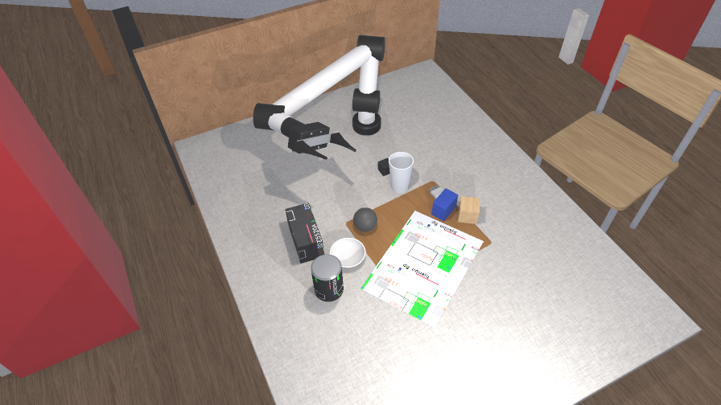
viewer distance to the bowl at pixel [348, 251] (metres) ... 1.41
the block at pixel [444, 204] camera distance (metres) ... 1.44
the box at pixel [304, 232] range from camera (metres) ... 1.37
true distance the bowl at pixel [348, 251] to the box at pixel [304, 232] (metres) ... 0.13
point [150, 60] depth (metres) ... 1.48
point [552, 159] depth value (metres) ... 2.21
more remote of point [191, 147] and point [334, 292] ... point [191, 147]
